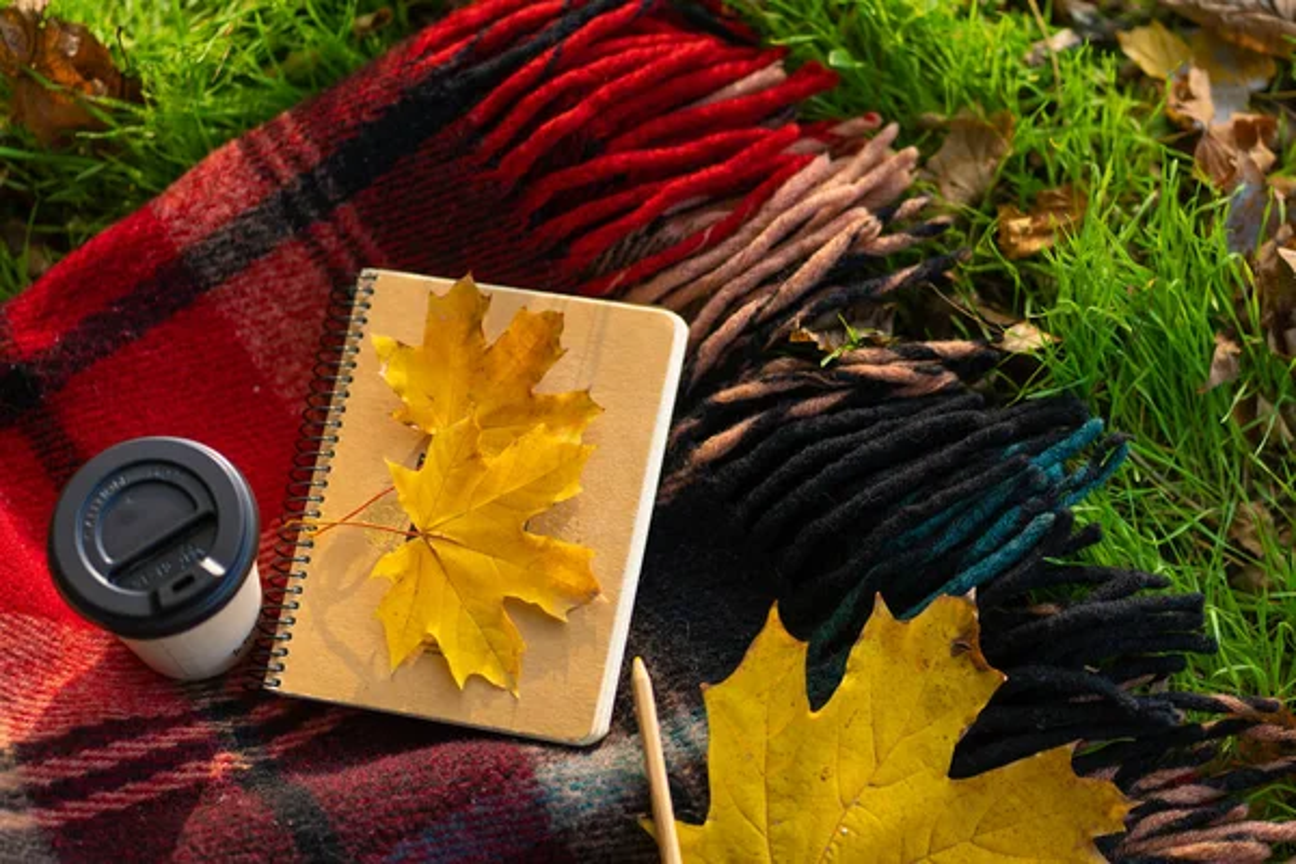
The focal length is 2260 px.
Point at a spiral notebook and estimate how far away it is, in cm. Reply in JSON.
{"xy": [355, 465], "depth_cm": 106.7}
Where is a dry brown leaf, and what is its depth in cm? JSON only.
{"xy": [1208, 76], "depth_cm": 119.8}
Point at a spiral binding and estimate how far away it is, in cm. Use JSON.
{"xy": [307, 476], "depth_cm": 109.1}
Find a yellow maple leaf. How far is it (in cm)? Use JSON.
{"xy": [482, 549], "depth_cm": 102.4}
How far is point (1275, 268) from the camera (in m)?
1.127
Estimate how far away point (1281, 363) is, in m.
1.116
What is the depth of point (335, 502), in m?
1.065
